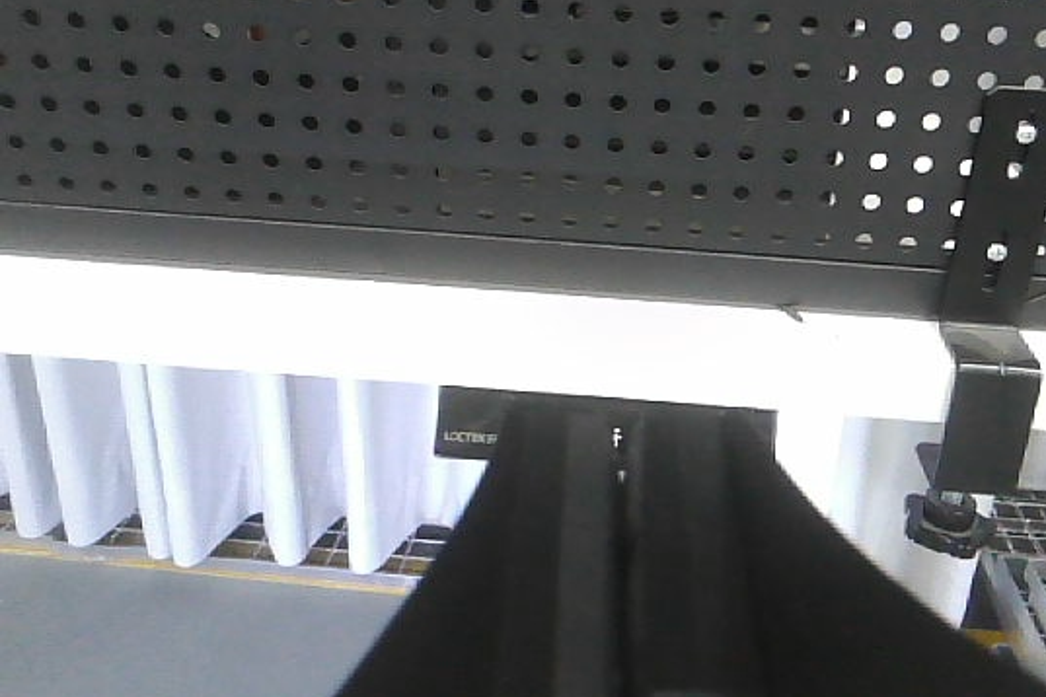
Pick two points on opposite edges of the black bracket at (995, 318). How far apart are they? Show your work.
True span ≈ 18.3 cm
Edges: (953, 554), (1036, 90)
Span in pixels = √((1036 - 953)² + (554 - 90)²) = 471 px
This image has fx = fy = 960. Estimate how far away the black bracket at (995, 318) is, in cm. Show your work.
Distance = focal length · true span / span in pixels = 960 · 18.3 / 471 = 37.3 cm
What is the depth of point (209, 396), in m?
1.274
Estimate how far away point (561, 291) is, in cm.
38.2
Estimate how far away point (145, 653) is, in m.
1.223
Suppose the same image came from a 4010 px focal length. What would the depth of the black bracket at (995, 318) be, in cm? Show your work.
Distance = focal length · true span / span in pixels = 4010 · 18.3 / 471 = 155.8 cm
